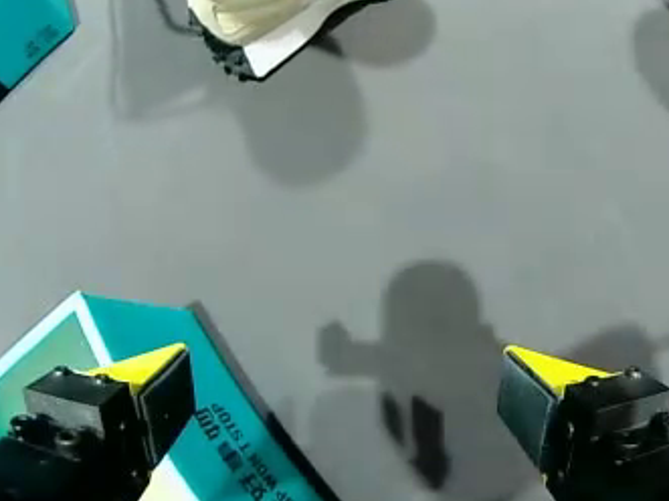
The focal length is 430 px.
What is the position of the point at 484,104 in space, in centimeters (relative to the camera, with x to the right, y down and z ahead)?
(12.7, -12.4, 33.4)

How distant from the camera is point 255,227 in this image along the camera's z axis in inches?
13.49

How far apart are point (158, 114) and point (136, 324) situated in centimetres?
22.7

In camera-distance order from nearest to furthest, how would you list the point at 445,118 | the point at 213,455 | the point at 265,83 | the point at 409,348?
the point at 213,455 < the point at 409,348 < the point at 445,118 < the point at 265,83

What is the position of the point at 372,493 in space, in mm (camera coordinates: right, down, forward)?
(26, 192, 294)

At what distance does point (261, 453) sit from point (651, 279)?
335 mm

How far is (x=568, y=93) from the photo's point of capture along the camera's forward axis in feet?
1.066

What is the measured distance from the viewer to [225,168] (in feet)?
1.167

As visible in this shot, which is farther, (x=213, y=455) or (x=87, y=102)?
(x=87, y=102)

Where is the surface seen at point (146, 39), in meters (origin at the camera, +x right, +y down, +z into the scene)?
(-0.213, -0.225, 0.398)

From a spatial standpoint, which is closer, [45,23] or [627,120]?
[627,120]

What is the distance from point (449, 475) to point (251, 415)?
15.7 cm

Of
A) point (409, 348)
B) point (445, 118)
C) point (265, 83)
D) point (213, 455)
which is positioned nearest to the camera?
point (213, 455)

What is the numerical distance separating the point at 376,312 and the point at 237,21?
10.08 inches

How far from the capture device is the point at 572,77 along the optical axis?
32.6cm

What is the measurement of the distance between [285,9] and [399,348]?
11.33 inches

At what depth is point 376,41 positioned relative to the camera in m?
0.358

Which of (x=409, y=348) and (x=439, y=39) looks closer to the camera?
(x=409, y=348)

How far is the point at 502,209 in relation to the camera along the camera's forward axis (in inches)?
12.52

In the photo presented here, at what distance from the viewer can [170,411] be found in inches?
3.79

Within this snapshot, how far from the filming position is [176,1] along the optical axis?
403mm

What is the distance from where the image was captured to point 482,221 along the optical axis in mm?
319

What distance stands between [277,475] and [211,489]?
86 millimetres
